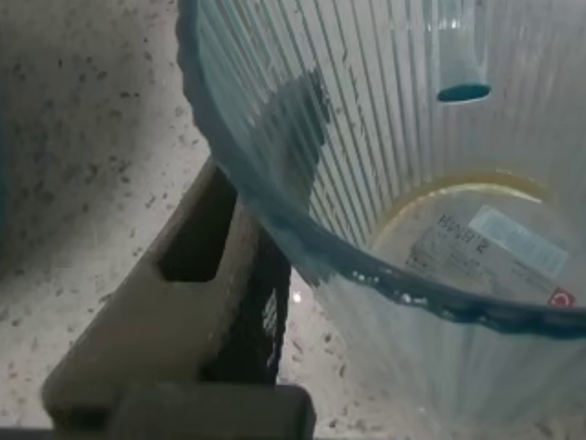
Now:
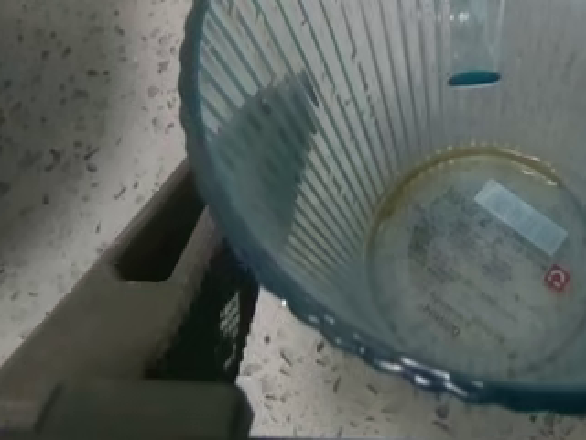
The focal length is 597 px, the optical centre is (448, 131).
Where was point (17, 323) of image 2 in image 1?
[62, 316]
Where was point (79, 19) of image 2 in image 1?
[112, 46]
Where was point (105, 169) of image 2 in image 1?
[137, 181]
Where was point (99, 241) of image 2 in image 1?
[135, 245]
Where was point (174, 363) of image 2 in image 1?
on the gripper
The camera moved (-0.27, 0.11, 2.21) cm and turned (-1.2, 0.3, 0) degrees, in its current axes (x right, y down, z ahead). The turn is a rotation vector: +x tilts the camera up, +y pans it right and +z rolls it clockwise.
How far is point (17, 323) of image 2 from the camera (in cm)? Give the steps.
Same point in image 1: (62, 316)
Lens distortion: too large to triangulate
Depth ≈ 15.7 cm
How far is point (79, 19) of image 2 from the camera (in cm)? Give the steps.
Same point in image 1: (112, 46)
Lens distortion: small
Corrected for the turn = (112, 46) rotated by (1.2, -0.3, 0) degrees = (107, 33)
Shift in x = 107 − 79 = 28 px
Pixels from centre = 107 − 448 = -341 px
Depth = (focal length × move right − pixels from centre × move ahead) / shift = (597 × (-0.27) − (-341) × 2.21) / 28 = (-161.19 − (-753.61)) / 28 = 592.42 / 28 = 21.2 cm
